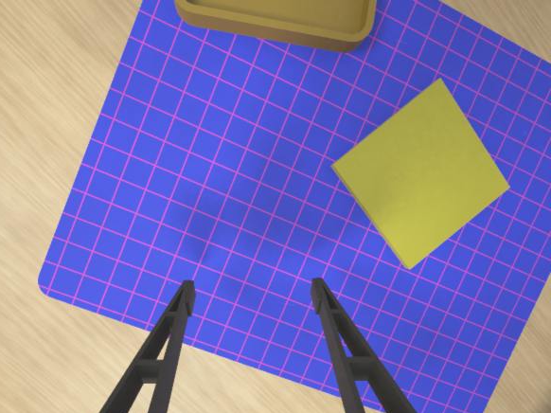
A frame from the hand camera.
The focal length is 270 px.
Exercise: find the lateral displacement from the fingertips to the tile. A rough figure will do. Answer: 12 cm to the right
With respect to the gripper, is pixel 357,297 located on the left or on the right? Answer: right
Can you confirm pixel 174,24 lies to the right of the end effector? Answer: no
Suppose you drive the end effector forward by 10 cm. Would you still come up short of the tile? Answer: no
Do you know how far the fingertips are from pixel 242,83? A rough figure will do. Answer: approximately 13 cm
What is the projected distance from the fingertips to pixel 357,297 along the approach direction? A rough figure will do. Answer: approximately 2 cm
How far does the arm still need to advance before the fingertips are even with pixel 174,24? A rough figure will do. Answer: approximately 9 cm
